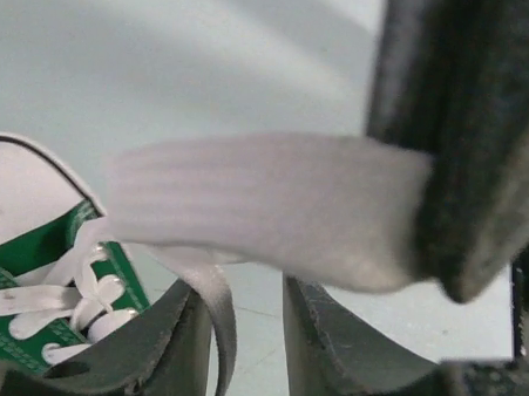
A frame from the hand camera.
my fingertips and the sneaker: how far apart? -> 12.8 cm
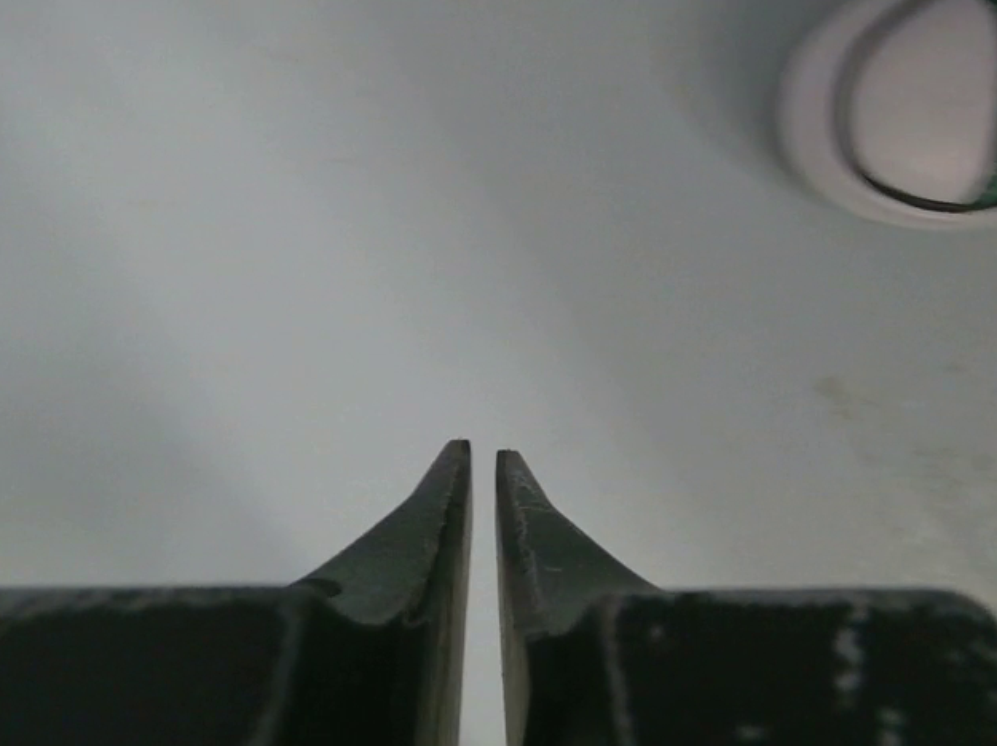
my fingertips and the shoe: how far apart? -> 22.2 cm
